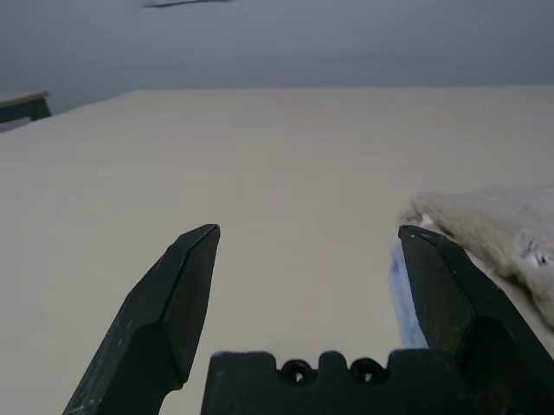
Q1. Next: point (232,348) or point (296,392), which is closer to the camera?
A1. point (296,392)

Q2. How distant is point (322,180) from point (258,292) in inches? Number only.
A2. 8.0

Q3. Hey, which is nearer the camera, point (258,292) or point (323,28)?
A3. point (258,292)

